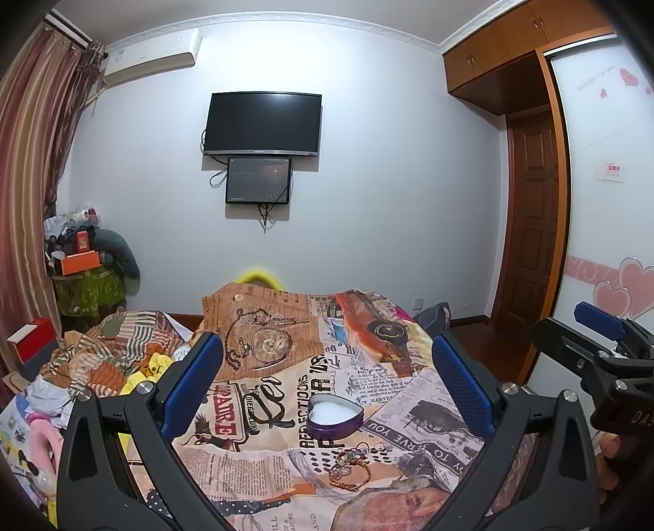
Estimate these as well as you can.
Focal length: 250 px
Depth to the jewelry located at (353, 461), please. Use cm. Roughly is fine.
~28 cm.
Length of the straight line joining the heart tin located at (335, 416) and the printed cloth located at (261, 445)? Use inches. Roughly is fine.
~5 in.
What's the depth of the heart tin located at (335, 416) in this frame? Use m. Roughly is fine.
~0.37 m.
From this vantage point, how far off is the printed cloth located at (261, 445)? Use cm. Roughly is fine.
~32 cm.
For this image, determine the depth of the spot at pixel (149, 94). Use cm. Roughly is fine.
~115 cm.
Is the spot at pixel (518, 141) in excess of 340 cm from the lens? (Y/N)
N.
